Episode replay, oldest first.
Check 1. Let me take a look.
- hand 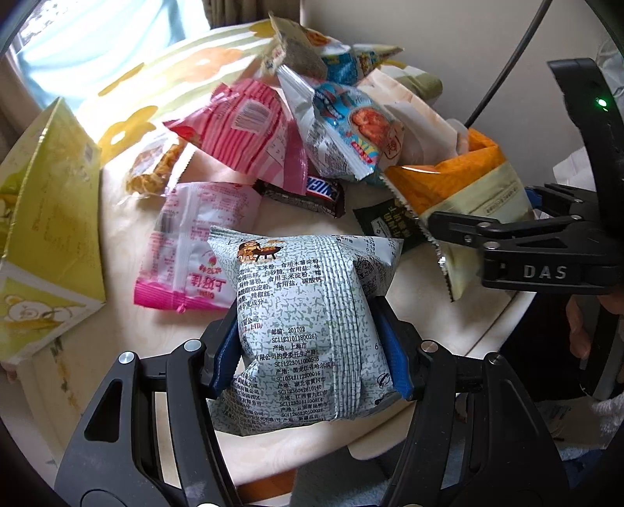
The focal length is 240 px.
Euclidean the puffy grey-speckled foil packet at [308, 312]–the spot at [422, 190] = 11 cm
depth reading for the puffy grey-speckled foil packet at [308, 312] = 8 cm
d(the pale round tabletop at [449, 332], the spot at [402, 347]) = 11 cm
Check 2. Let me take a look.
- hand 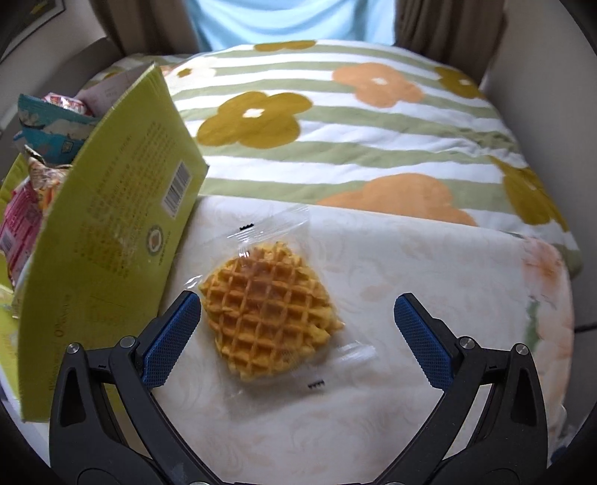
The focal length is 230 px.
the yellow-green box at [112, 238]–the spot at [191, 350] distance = 9 cm
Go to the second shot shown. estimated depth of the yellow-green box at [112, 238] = 9 cm
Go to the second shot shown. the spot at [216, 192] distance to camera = 40 cm
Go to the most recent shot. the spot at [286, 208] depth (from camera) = 18 cm
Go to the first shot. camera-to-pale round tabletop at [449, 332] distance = 15 cm
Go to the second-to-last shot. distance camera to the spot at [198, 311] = 16 cm
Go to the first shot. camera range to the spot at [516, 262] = 7 cm
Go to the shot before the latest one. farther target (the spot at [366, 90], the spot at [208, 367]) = the spot at [366, 90]
